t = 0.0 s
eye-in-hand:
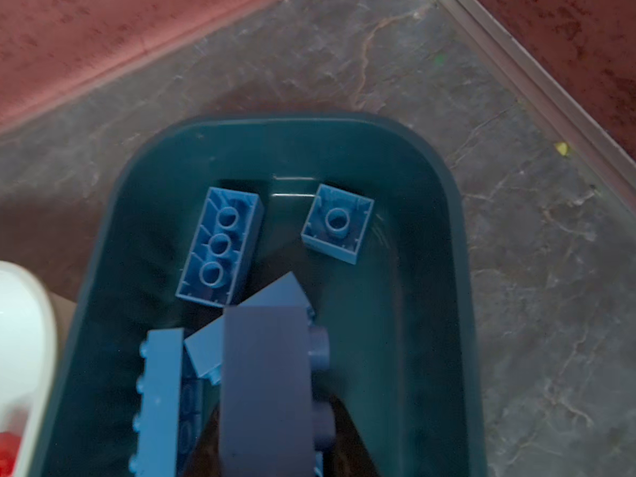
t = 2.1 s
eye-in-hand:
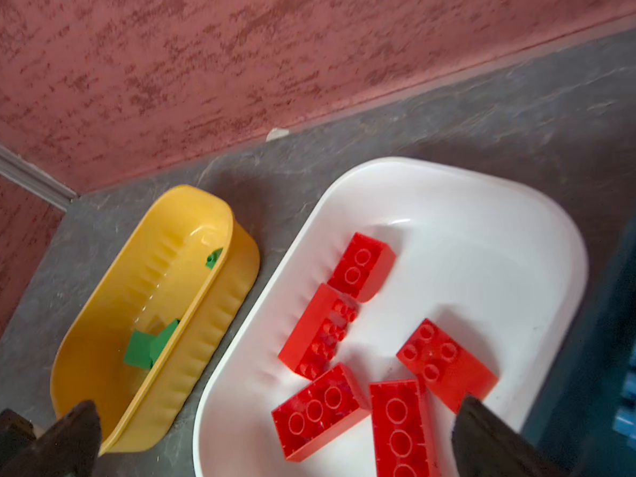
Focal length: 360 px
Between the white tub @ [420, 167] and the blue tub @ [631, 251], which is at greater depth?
The white tub
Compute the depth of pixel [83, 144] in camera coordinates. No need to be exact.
59 cm
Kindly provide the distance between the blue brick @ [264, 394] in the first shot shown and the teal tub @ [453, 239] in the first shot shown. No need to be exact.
10 cm
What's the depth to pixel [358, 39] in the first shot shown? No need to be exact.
27 cm
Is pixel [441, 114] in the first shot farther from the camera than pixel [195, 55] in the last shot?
No
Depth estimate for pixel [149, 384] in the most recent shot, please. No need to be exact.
29 cm
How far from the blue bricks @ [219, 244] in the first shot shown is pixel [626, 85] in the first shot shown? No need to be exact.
29 cm
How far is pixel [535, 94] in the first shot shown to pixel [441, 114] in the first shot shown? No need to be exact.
12 cm
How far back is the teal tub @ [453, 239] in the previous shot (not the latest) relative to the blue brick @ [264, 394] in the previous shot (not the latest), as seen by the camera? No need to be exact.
7 cm
